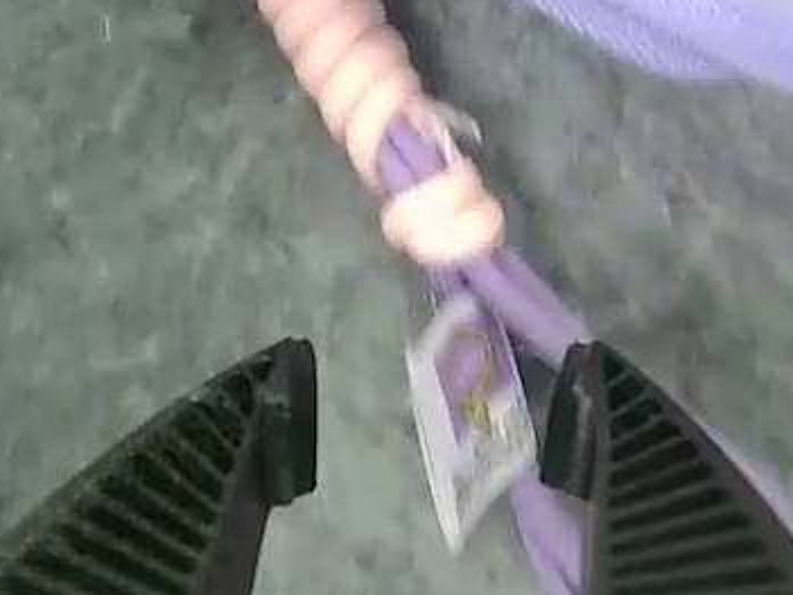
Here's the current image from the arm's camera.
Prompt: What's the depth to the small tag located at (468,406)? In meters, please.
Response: approx. 0.15 meters

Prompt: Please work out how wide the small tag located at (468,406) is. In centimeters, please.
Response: approx. 2 centimeters

